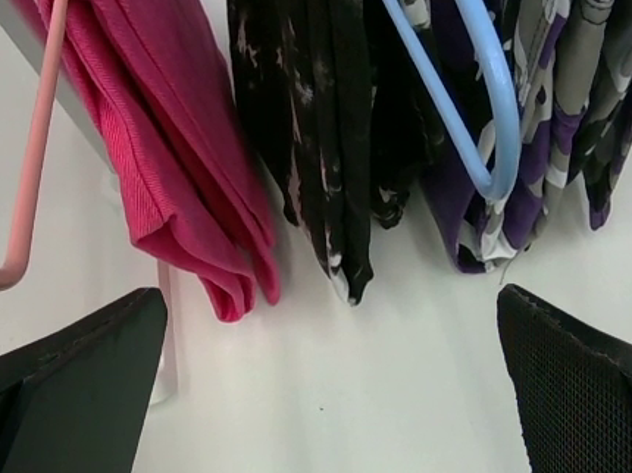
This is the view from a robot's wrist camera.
(1) Less than 50 mm between the lens and the point at 55,387?
Solution: No.
(2) Is the point at 84,175 or is the point at 141,392 the farther one from the camera?
Solution: point at 84,175
(3) So which is further, the point at 135,429 or the point at 263,178?
Solution: point at 263,178
(4) Please tell me the depth of the point at 88,35 as seen from the camera. (in mm) Just the number.
Solution: 219
(5) What depth would a depth sensor at the camera report for the point at 105,18? (in mm) Just the number.
Solution: 221
